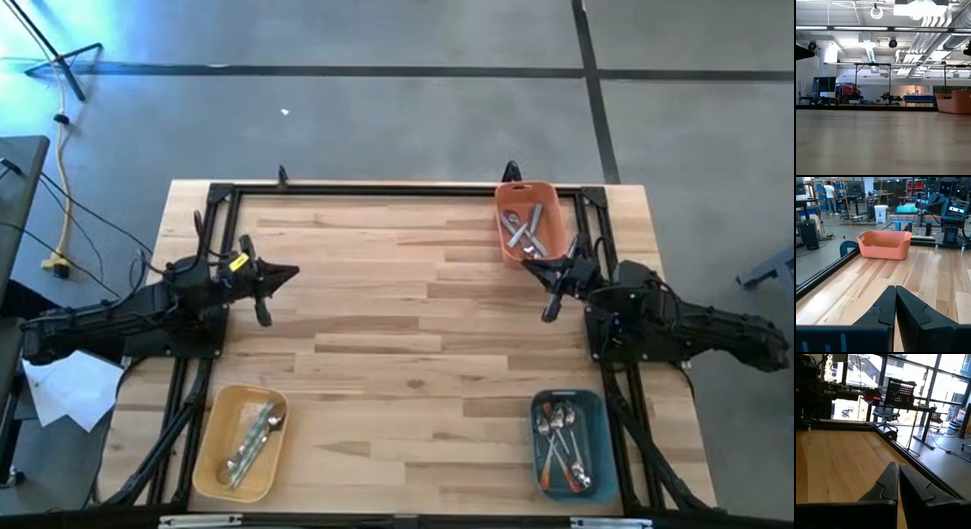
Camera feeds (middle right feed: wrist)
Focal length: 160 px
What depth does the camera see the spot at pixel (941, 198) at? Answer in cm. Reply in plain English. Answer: Along the camera's viewing axis, the spot at pixel (941, 198) is 50.7 cm out.
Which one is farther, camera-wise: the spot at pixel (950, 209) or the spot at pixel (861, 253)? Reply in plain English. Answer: Of the spot at pixel (950, 209) and the spot at pixel (861, 253), the one with the larger depth is the spot at pixel (861, 253).
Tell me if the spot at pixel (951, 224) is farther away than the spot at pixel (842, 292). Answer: Yes
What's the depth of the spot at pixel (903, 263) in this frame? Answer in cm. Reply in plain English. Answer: Seen from the camera, the spot at pixel (903, 263) lies at a depth of 56.5 cm.
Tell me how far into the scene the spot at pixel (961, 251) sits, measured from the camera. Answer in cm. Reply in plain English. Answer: The camera sees the spot at pixel (961, 251) at a depth of 64.9 cm.
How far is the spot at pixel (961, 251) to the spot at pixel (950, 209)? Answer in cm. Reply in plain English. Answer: The distance of the spot at pixel (961, 251) from the spot at pixel (950, 209) is about 21.4 cm.
